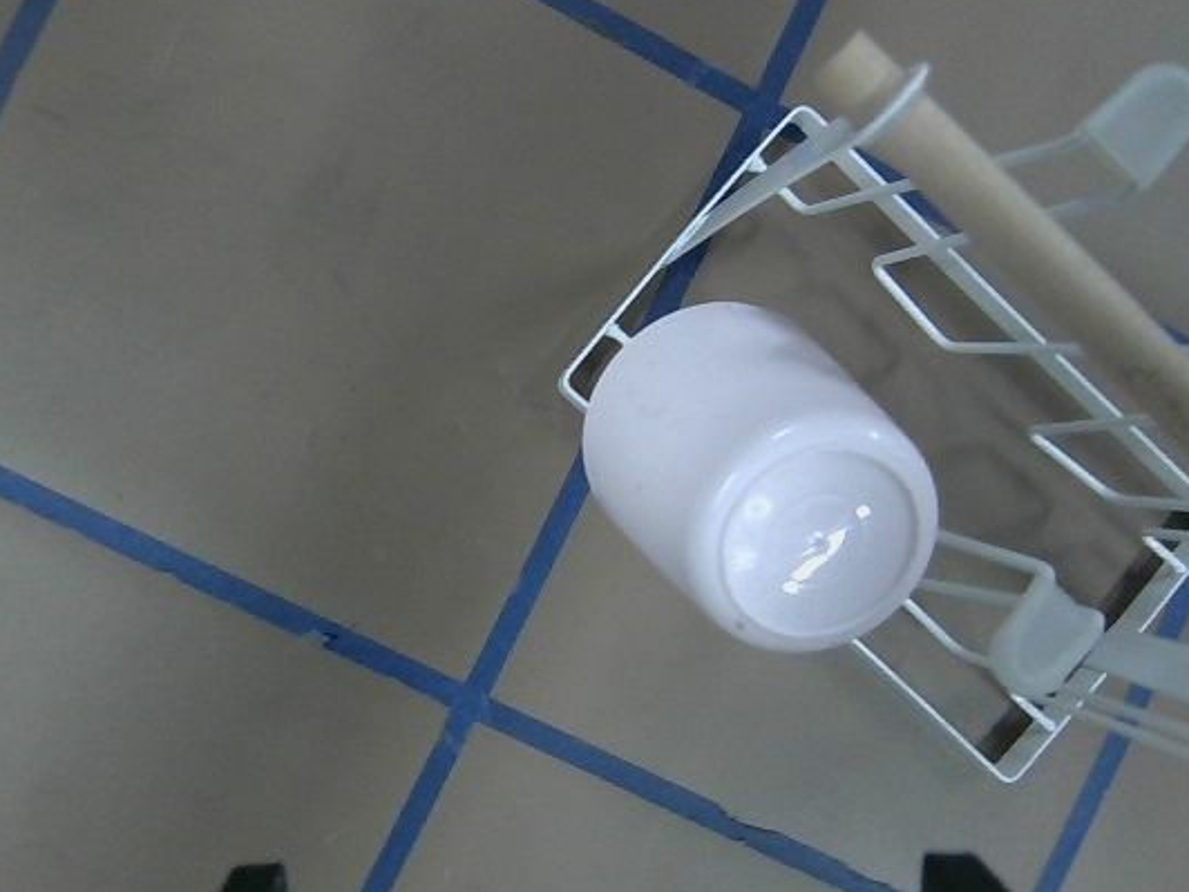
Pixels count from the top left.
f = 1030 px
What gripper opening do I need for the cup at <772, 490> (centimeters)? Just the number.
6
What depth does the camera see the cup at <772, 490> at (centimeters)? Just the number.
22
